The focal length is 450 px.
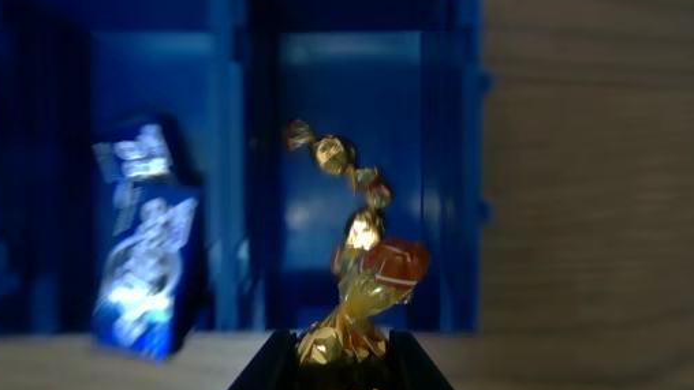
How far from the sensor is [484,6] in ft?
0.85

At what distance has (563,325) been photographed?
0.857 feet

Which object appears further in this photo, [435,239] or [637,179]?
[637,179]

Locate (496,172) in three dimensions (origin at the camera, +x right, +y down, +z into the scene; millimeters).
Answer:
(87, -13, 258)

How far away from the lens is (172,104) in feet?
0.82

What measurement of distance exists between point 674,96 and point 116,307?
323 mm

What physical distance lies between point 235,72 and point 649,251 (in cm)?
25.3

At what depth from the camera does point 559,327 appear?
261 millimetres

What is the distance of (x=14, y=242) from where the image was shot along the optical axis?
0.19 m

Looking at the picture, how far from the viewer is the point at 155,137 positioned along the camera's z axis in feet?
0.75

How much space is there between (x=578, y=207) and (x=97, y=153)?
27.3cm

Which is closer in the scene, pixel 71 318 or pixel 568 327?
pixel 71 318

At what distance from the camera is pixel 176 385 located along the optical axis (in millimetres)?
254

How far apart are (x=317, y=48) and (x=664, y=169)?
216 mm

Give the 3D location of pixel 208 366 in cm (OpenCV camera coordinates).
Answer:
(-7.9, 9.8, 25.6)

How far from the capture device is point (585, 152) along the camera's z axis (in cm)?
26.0

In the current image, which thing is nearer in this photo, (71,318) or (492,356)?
(71,318)

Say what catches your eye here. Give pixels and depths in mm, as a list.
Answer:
- bin (455, 150): 184 mm
- gold-wrapped candy (350, 321): 82 mm
